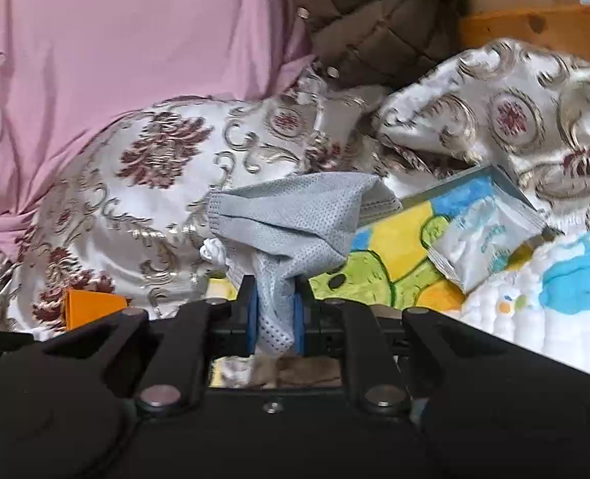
### how far behind point (373,330), depth-wise, is point (280,283)?
Approximately 43 millimeters.

### Going by depth from the camera, is point (502,411) the nearer one relative to point (442,323)? Return a boolean.
true

### Determine whether point (332,229) or point (518,320) is closer to the camera.
Going with point (332,229).

### What is the distance between the camera and point (183,377)?
Looks like 64 millimeters.

### Find the distance between point (442,323) and point (183,377).
It comes to 59 millimeters.

